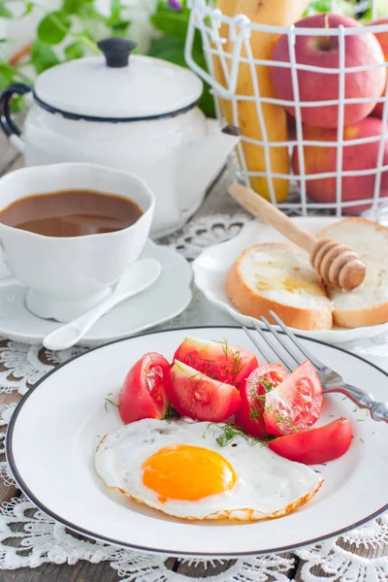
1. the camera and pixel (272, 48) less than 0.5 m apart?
no
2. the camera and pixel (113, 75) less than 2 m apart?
yes
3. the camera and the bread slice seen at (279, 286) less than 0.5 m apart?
no
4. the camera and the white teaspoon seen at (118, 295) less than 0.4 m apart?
no
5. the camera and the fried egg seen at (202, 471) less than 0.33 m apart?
no
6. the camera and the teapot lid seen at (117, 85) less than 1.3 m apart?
yes
